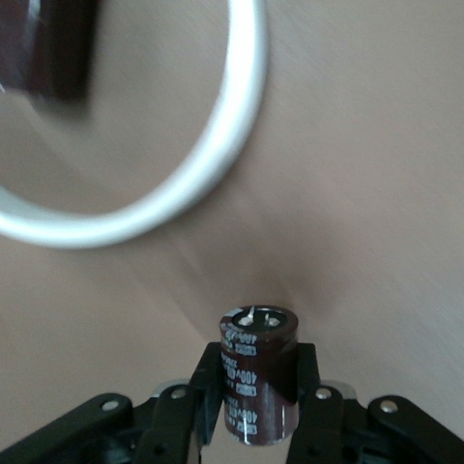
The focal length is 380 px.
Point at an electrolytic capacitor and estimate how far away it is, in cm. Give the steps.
Position in the image: (259, 373)
Endpoints: (259, 305), (259, 445)
Size in the image = 445 - 305 = 140 px
True size: about 5.1 cm
Depth = focal length * true size / size in the image = 380 * 5.1 / 140 = 13.8 cm
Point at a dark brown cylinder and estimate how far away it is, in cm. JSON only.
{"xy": [38, 48], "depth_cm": 14.3}
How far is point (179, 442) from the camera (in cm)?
8.9
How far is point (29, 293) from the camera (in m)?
0.19
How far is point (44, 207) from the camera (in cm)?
17.5
